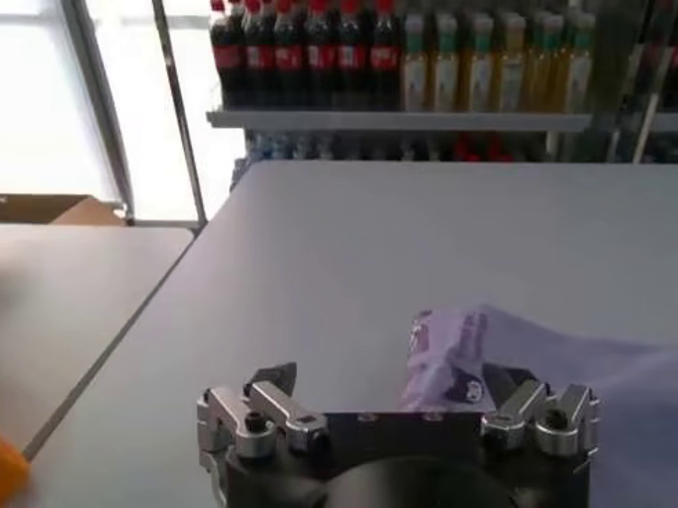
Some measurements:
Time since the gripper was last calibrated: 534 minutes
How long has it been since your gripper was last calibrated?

It has been 534 minutes since my gripper was last calibrated.

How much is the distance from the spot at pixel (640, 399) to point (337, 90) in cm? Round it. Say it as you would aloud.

ninety-five centimetres

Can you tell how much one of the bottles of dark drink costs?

No, I can't tell its price

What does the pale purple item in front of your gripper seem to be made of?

Soft fabric

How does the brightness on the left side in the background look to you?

Very bright, washed out

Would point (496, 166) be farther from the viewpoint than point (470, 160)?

no

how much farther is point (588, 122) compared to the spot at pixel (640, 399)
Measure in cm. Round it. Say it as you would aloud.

seventy-four centimetres

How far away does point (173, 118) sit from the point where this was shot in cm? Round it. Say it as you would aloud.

one hundred seventy-eight centimetres

